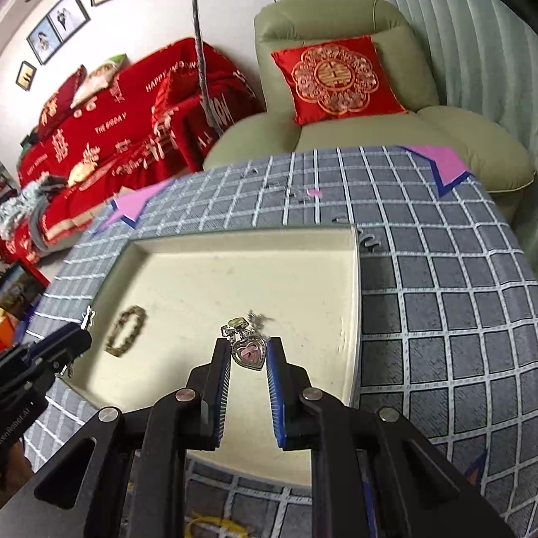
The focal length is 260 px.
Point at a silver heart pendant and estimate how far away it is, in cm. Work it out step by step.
Pixel: (249, 351)
Opposite edges: (245, 367), (252, 336)
Span in the image = sqrt((252 - 245)^2 + (367 - 336)^2) = 32 px
Real span: about 1.7 cm
Depth = focal length * real span / span in the image = 260 * 1.7 / 32 = 13.8 cm
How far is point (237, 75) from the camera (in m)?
1.061
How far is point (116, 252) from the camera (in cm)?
38.7
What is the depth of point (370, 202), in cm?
27.0
